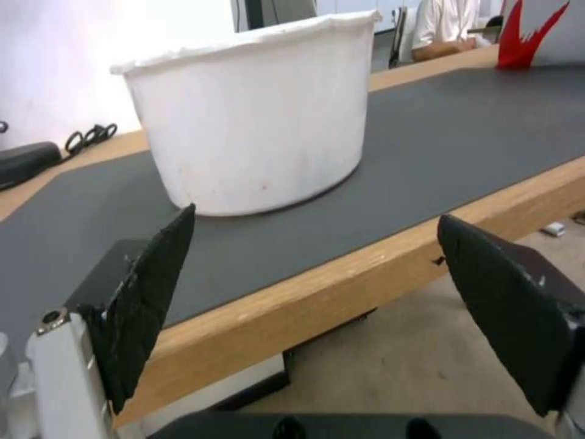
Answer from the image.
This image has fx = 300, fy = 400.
(1) Next: pixel [143, 201] or pixel [330, 260], which is closer to the camera?
Solution: pixel [330, 260]
(2) checking depth order, pixel [142, 263] or pixel [478, 130] nearer the camera?
Solution: pixel [142, 263]
(3) Distance of pixel [105, 314] from the lens (cm)? No need to be exact.
Solution: approx. 7 centimeters
(4) How far back from the lens is pixel [105, 321] (cm)? No need to be exact.
Solution: approx. 7 centimeters
(5) From where this photo was taken, how far away is pixel [144, 310] (cm)? No need to be exact.
Solution: approx. 9 centimeters
(6) If I drew a straight line from pixel [105, 321] to pixel [142, 263], how long would it be (cm)? No need to be exact.
Solution: approx. 2 centimeters
